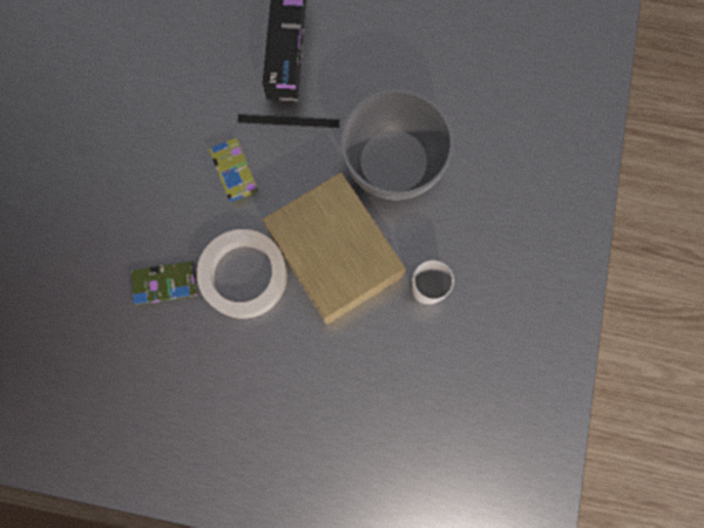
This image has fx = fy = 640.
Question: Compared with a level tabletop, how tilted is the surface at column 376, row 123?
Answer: approx. 62°

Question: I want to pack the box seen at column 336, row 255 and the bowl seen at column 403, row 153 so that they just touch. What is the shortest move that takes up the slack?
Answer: approx. 8 mm

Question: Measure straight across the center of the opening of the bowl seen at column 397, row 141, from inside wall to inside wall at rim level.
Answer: approx. 127 mm

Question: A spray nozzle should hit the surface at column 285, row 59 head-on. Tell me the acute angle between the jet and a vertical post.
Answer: approx. 0°

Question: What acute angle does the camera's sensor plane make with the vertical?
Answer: approx. 77°

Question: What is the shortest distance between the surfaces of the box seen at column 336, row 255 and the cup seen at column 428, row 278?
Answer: approx. 12 mm

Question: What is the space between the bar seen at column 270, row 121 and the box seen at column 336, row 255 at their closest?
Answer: approx. 80 mm

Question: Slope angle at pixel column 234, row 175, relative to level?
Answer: approx. 0°

